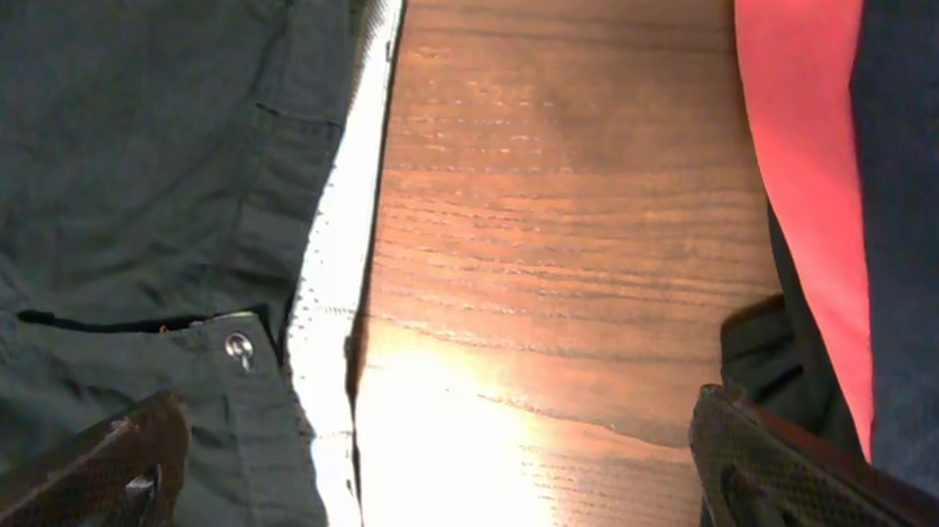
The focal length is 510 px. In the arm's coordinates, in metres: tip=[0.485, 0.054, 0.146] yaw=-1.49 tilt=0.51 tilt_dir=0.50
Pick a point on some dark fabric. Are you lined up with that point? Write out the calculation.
Dark fabric: pixel (898, 58)
Where the gripper would land: (506, 325)
Error right in the picture ≈ 0.148 m
Error up in the picture ≈ 0.107 m
Picture right, in the arm's axes = (cos(yaw), sin(yaw)) = (cos(-1.49), sin(-1.49)) = (0.081, -0.997)
Picture up, in the arm's axes = (-sin(yaw), cos(yaw)) = (0.997, 0.081)
Move = error right × picture right + error up × picture up = 0.148 × (0.081, -0.997) + 0.107 × (0.997, 0.081) = (0.119, -0.139) m
Target = tip + move = (0.485, 0.054) + (0.119, -0.139) = (0.604, -0.085) m
Distance to move = √(0.119² + (-0.139)²) = 0.183 m
Lined up (within 0.02 m)? 0.183 ≥ 0.02, so no
